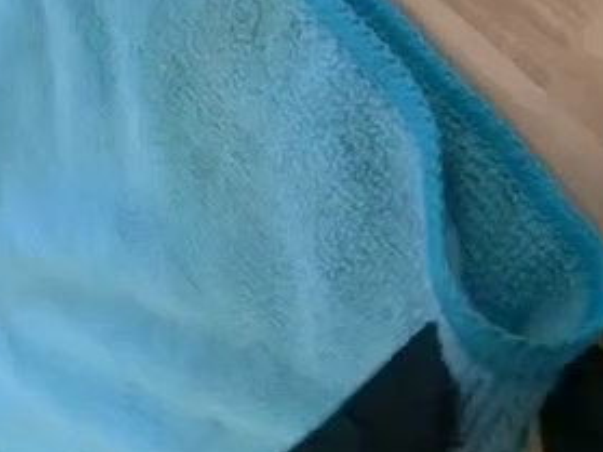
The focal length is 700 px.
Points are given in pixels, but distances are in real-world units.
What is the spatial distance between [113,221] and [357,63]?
9.1cm

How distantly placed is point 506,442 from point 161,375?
106 mm

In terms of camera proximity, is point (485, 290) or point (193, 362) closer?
point (485, 290)

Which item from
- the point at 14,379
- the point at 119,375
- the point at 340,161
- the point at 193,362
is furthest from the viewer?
the point at 14,379

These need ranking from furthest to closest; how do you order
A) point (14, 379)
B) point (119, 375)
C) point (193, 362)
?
point (14, 379), point (119, 375), point (193, 362)

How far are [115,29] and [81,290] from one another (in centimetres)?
7.7

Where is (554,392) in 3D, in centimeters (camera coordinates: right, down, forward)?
(3.2, 2.1, 8.5)

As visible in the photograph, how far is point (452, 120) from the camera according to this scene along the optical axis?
0.101 metres

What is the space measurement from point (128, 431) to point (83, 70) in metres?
0.100

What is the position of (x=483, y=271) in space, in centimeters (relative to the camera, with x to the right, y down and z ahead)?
(2.8, 0.7, 10.3)

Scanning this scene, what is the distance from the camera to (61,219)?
19.9 centimetres

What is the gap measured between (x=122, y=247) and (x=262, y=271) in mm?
51

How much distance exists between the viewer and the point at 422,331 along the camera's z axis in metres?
0.096

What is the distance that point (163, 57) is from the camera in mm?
148

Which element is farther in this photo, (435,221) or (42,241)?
(42,241)

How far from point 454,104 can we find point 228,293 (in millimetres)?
72

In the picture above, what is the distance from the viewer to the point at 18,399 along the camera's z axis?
26.4 cm

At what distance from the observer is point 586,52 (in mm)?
86

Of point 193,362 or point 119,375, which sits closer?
point 193,362

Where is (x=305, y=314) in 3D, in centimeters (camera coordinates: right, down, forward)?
(0.1, 1.7, 13.6)

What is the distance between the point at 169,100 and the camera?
0.494ft

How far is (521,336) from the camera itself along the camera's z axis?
10.1 cm

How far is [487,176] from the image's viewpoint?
0.099 m
